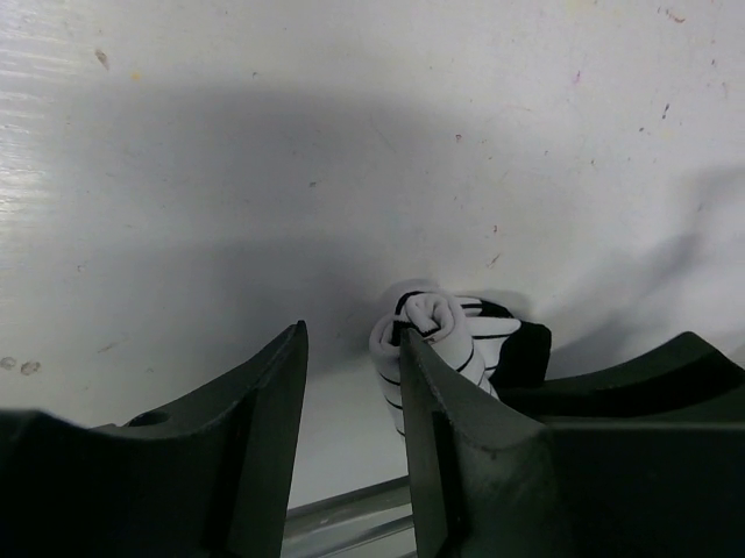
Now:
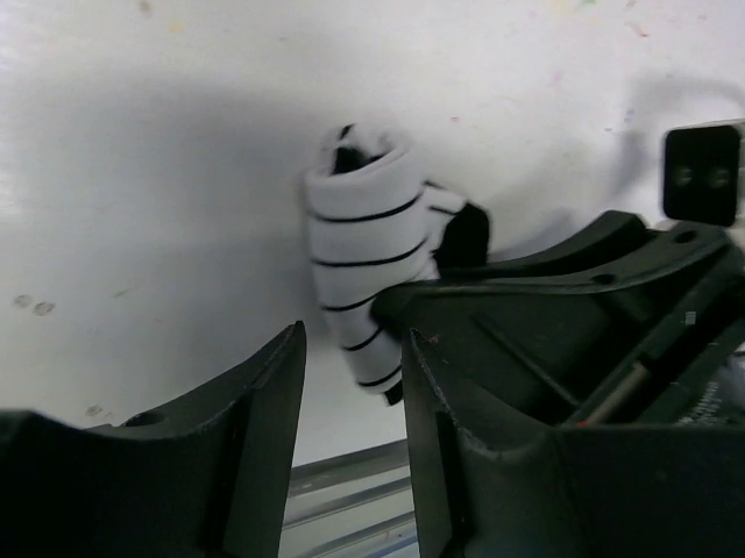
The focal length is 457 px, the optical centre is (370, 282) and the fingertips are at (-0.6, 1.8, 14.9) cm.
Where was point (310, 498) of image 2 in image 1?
[331, 532]
